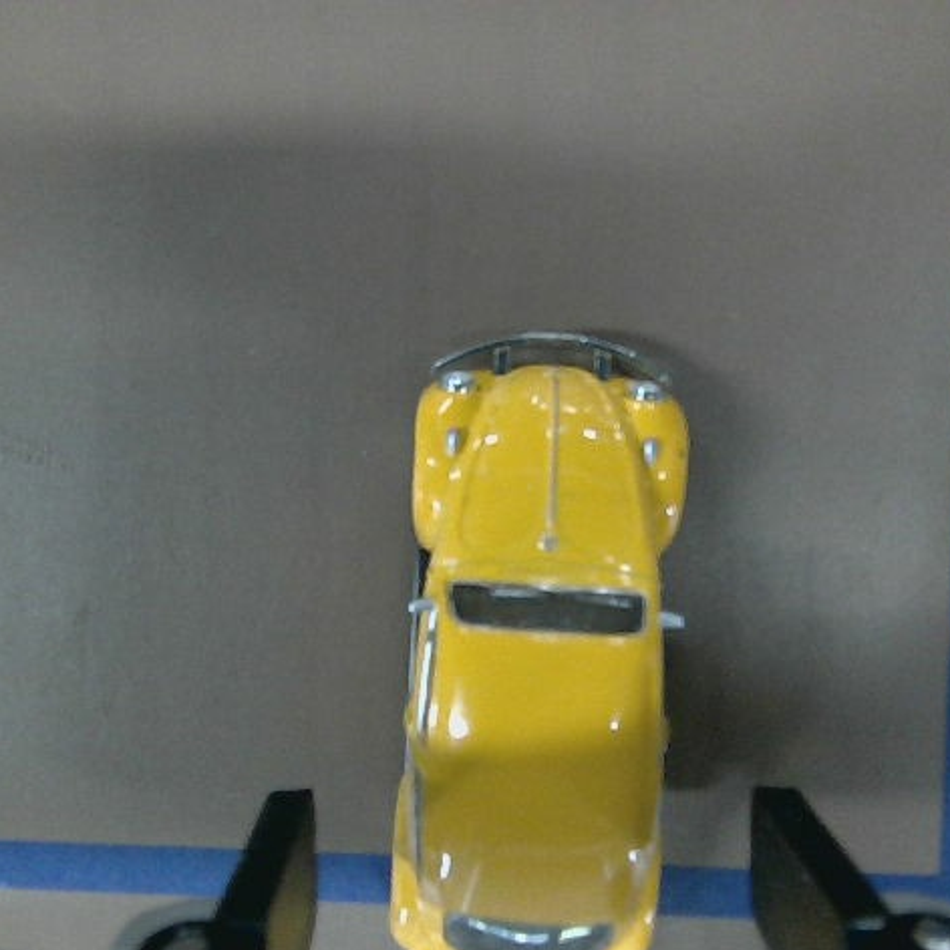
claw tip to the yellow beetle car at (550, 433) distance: 6.7 cm
